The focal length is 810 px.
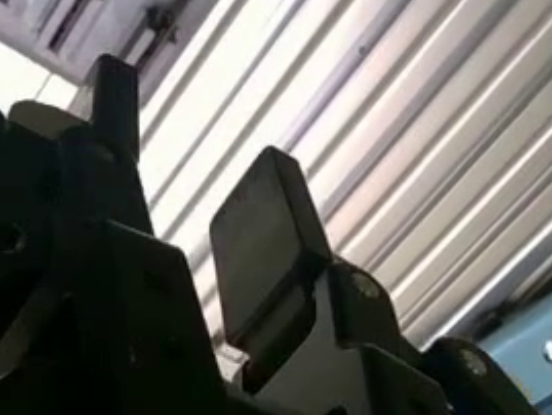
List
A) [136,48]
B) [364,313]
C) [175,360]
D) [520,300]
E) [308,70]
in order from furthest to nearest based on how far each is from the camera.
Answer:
1. [520,300]
2. [308,70]
3. [136,48]
4. [364,313]
5. [175,360]

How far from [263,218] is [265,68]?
0.244 meters

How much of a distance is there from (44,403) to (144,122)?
314mm

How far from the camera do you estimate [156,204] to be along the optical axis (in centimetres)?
40.6

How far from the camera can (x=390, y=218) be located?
0.425 m

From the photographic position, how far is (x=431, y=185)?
41.8 cm

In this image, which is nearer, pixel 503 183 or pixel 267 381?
pixel 267 381

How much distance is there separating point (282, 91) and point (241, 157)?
0.039m

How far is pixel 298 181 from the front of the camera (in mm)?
144

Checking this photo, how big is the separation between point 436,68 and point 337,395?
305mm

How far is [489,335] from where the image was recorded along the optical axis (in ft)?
1.468

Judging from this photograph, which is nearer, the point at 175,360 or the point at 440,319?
the point at 175,360

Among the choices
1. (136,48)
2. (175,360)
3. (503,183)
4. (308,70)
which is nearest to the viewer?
(175,360)

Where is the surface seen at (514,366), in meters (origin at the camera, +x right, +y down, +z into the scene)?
(0.121, 0.081, 0.442)

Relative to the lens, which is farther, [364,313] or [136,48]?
[136,48]

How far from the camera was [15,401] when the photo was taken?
0.246 feet

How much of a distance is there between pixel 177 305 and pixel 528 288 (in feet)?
1.312

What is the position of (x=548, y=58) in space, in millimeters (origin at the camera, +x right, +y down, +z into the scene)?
(124, -69, 389)

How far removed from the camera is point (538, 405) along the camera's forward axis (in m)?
0.460

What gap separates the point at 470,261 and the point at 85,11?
242 millimetres

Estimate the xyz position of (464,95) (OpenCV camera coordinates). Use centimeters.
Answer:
(8.7, -5.3, 39.4)

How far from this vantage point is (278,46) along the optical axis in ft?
1.215

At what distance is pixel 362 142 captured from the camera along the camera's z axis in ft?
1.315
